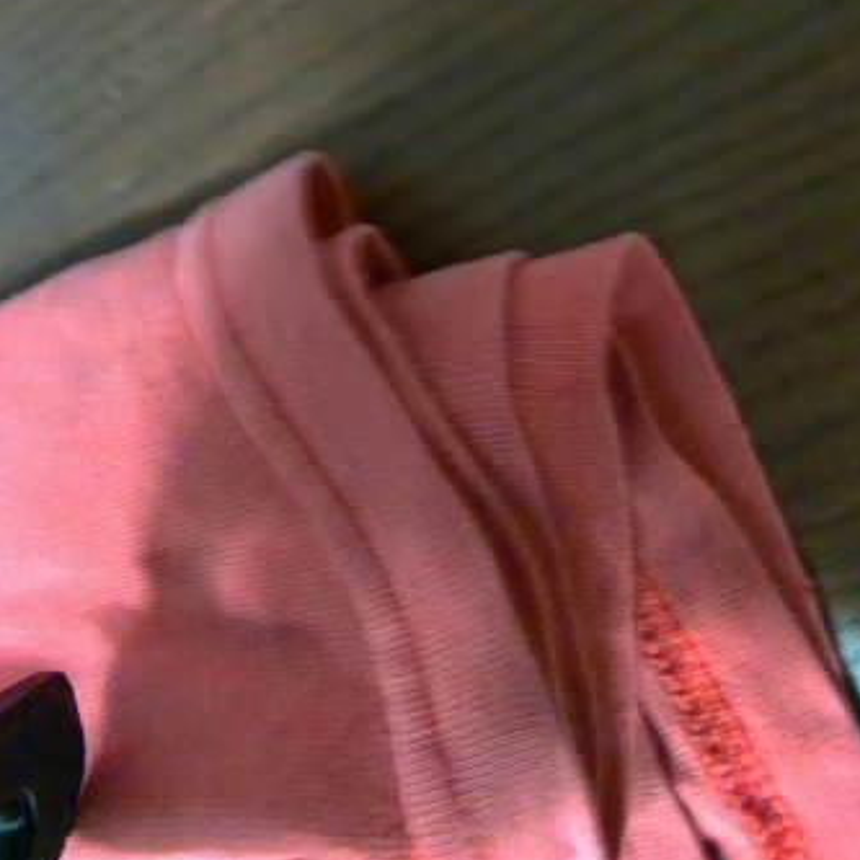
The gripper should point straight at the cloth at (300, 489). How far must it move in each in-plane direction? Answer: 2.2 cm to the left and 2.4 cm up
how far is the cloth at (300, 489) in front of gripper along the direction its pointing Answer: 1.5 cm
